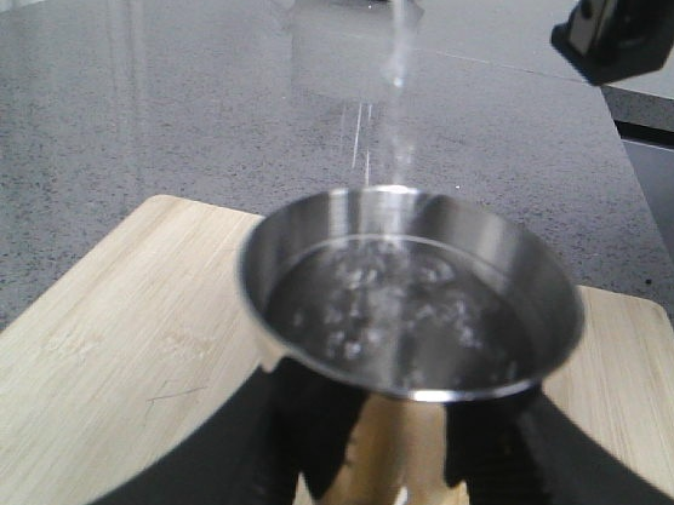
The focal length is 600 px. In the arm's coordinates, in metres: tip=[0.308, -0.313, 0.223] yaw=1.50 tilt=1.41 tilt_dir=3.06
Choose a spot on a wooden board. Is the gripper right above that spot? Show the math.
Wooden board: pixel (138, 344)
Spot straight below the gripper: (386, 377)
Gap right in the image: about -0.088 m
Gap up in the image: about 0.094 m
Image right, in the arm's axes = (cos(yaw), sin(yaw)) = (cos(1.50), sin(1.50)) = (0.071, 0.997)
Image up, in the arm's axes = (-sin(yaw), cos(yaw)) = (-0.997, 0.071)
Move = gap right * image right + gap up * image up = -0.088 * (0.071, 0.997) + 0.094 * (-0.997, 0.071) = (-0.100, -0.081) m
Goal = tip + move = (0.308, -0.313) + (-0.100, -0.081) = (0.208, -0.394) m
Length of the move = sqrt((-0.100)^2 + (-0.081)^2) = 0.129 m
Lined up (within 0.02 m)? 0.129 >= 0.02, so no
